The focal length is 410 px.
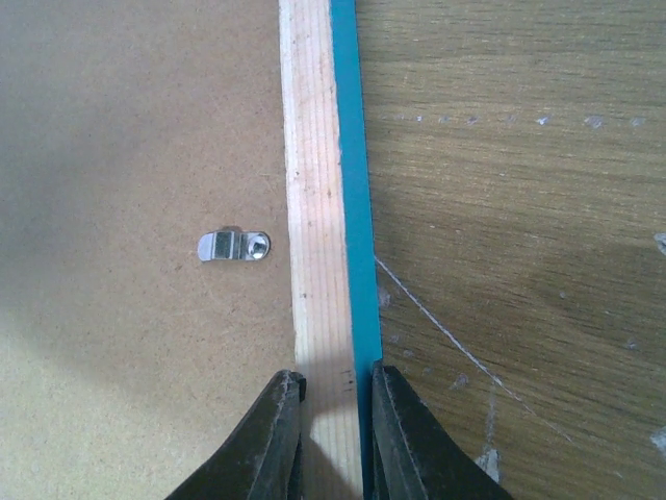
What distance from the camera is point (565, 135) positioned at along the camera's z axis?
0.304ft

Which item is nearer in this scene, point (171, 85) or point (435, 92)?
point (435, 92)

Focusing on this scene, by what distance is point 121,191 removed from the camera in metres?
0.134

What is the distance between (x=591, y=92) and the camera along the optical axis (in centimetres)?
9.2

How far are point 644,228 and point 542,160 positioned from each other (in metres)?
0.025

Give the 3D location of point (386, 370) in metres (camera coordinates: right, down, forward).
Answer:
(0.011, 0.025, 0.085)

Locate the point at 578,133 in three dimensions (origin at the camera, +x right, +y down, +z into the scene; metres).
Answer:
(0.055, -0.027, 0.092)

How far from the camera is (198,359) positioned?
117mm

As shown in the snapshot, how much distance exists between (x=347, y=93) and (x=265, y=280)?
53mm

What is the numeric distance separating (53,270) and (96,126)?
0.052 metres

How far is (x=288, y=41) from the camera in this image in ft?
0.327

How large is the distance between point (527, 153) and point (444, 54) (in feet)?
0.112

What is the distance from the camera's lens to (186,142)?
12.6cm

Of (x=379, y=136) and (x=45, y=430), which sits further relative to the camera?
(x=45, y=430)

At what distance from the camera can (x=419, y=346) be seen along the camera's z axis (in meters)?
0.100

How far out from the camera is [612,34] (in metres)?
0.091

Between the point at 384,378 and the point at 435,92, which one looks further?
the point at 435,92

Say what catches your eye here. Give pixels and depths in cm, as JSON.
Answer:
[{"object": "table", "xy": [500, 208], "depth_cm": 9.6}]
